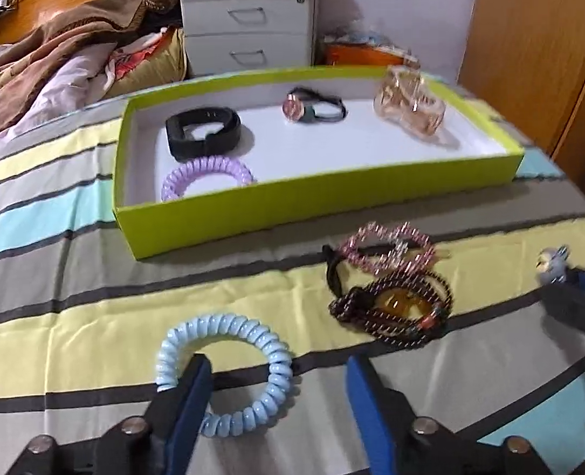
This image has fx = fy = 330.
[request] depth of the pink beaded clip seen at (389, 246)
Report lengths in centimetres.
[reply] About 16.2 centimetres from the camera.
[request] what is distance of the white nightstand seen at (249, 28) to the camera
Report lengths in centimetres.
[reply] 82.1 centimetres or so.
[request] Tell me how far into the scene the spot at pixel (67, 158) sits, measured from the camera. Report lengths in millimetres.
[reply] Approximately 227 millimetres.
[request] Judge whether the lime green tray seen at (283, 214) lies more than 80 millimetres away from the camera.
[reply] yes
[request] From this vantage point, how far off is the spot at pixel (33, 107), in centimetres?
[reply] Around 45.8 centimetres.
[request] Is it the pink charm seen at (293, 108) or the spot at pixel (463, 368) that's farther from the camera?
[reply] The farther one is the pink charm seen at (293, 108).
